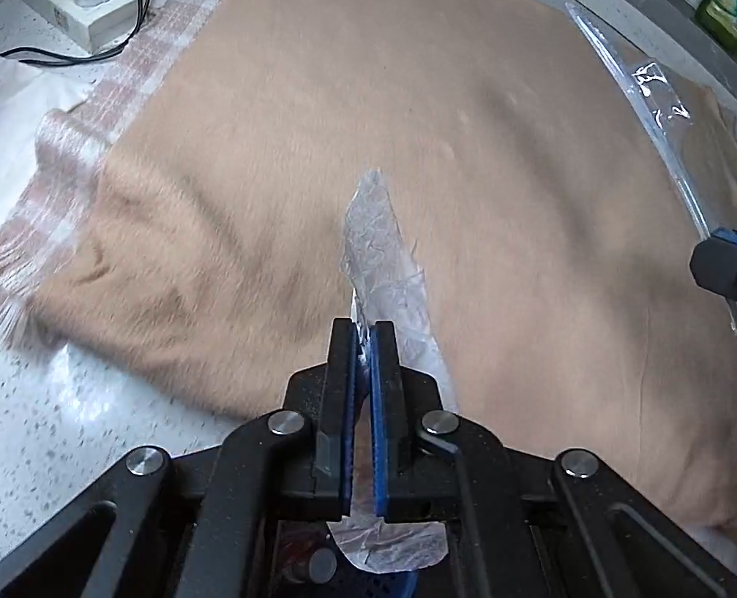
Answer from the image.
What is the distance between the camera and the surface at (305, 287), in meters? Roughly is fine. About 0.21 meters from the camera.
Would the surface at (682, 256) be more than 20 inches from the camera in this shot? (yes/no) no
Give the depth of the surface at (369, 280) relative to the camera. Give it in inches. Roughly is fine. About 5 inches from the camera.
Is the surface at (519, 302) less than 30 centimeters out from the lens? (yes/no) yes
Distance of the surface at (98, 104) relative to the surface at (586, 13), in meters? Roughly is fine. roughly 0.59 meters
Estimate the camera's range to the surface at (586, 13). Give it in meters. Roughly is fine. Maybe 0.47 meters.
